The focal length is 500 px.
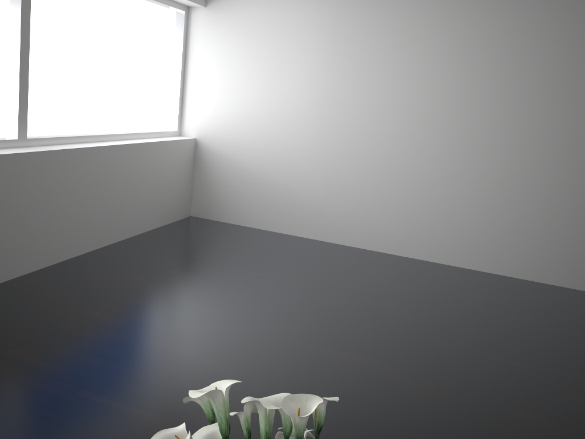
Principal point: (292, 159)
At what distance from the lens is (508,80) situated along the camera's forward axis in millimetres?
4369

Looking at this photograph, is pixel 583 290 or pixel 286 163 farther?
pixel 286 163

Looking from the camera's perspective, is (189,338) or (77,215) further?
(77,215)

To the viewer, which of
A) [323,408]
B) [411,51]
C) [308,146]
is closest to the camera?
[323,408]

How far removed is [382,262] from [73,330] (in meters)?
2.68

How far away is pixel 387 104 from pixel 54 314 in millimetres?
3239

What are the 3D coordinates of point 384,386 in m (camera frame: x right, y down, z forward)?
(0.47, 1.15, 2.55)

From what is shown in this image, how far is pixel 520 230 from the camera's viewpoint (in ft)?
14.6

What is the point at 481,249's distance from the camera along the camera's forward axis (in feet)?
15.0

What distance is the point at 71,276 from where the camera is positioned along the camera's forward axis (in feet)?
11.7

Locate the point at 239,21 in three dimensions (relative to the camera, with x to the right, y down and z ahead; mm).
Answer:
(-552, -1422, 5199)

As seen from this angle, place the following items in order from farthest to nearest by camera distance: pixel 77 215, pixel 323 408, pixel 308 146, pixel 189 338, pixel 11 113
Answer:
pixel 308 146, pixel 77 215, pixel 11 113, pixel 189 338, pixel 323 408

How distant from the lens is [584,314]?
377cm

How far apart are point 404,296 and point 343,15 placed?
2642 mm

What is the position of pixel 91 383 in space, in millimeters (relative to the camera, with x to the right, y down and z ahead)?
(-937, 1046, 2348)

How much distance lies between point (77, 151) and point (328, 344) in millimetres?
2370

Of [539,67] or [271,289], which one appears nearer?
[271,289]

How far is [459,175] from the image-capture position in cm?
458

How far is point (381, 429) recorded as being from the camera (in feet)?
7.24

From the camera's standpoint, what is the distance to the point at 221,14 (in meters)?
5.26

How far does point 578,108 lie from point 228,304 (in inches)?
128

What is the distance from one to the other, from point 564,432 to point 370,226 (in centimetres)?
271

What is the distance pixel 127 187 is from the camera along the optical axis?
449cm
